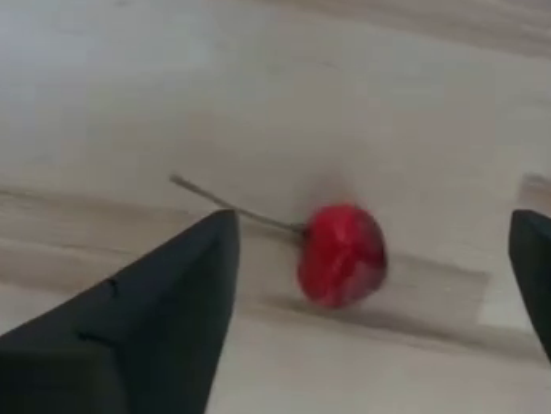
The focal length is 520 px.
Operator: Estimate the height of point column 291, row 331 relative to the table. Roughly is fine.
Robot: 0 mm
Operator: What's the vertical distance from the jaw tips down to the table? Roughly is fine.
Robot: 24 mm
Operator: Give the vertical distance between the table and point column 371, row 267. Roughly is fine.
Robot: 16 mm
